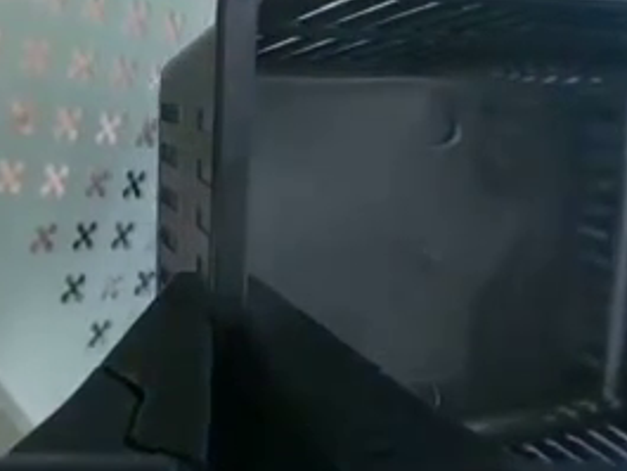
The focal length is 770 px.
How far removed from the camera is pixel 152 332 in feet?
0.273

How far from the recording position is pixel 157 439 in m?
0.062

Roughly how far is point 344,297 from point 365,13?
0.273 ft

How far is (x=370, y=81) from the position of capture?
17.7cm

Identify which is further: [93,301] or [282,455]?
[93,301]

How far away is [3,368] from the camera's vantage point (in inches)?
5.60

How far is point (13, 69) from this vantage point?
0.122 meters

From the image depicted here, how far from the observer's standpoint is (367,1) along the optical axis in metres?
0.104

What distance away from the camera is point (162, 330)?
3.31 inches

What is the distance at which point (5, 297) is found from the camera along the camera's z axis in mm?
137

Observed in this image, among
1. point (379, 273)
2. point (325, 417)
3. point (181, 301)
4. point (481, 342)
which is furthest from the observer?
point (481, 342)

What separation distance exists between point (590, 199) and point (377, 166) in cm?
6.8

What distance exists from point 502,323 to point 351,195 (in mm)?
58

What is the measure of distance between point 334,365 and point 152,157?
9.4 centimetres

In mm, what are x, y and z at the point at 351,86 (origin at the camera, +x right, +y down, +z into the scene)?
(8, -33, 175)

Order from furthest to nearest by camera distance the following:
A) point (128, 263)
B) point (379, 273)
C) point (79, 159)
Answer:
point (379, 273) → point (128, 263) → point (79, 159)

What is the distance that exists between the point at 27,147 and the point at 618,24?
0.102m

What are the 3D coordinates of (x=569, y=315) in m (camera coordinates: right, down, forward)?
(0.065, 0.020, 0.220)

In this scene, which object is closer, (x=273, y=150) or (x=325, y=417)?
(x=325, y=417)

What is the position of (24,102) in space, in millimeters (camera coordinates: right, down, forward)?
(-50, -23, 126)

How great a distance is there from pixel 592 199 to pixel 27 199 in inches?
5.91

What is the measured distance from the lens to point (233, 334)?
0.093 m

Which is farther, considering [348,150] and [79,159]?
[348,150]
